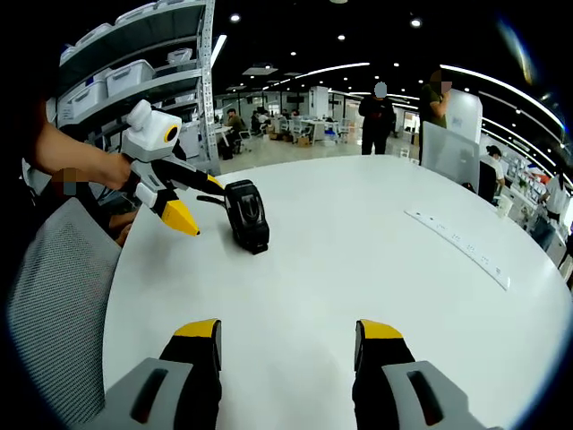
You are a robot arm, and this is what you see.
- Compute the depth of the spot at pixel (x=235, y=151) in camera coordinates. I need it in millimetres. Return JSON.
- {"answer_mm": 4059}
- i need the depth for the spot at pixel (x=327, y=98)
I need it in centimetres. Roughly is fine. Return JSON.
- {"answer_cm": 479}
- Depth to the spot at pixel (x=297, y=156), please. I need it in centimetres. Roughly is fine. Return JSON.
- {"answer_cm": 349}
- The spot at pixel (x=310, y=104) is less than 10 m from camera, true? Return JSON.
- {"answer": true}
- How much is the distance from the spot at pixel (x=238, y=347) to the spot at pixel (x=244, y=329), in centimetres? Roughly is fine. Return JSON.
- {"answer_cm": 2}
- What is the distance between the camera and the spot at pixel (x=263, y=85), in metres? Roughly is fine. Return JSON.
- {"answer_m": 4.68}
